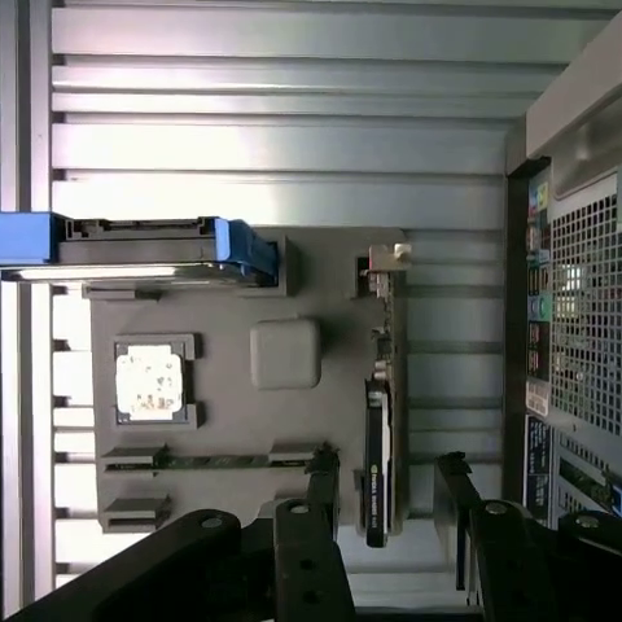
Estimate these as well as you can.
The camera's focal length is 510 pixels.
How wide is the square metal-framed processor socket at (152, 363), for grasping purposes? roughly 5.0cm
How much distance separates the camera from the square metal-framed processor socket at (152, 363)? roughly 34.1cm
